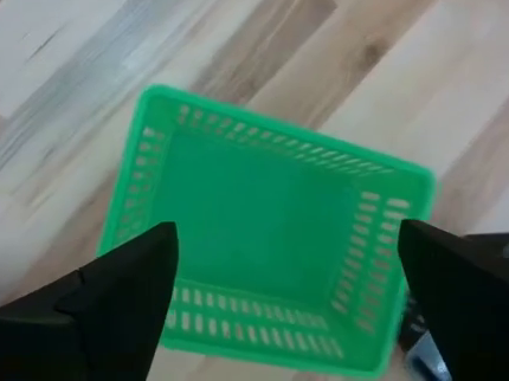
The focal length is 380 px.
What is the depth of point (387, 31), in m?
0.25
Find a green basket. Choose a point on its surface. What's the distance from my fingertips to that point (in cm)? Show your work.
Where the fingertips would meet: pixel (288, 238), depth ≈ 11.0 cm
Green basket: pixel (288, 202), depth ≈ 24.2 cm
Forward = object depth − fingertip depth = 24.2 − 11.0 = 13.2 cm
Right of the fingertips ≈ 1.2 cm
Down from the fingertips ≈ 0.1 cm
Straight-line distance = √(forward² + right² + down²) = √(13.2² + 1.2² + 0.1²) = 13.3 cm
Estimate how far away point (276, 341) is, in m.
0.20
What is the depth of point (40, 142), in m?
0.21
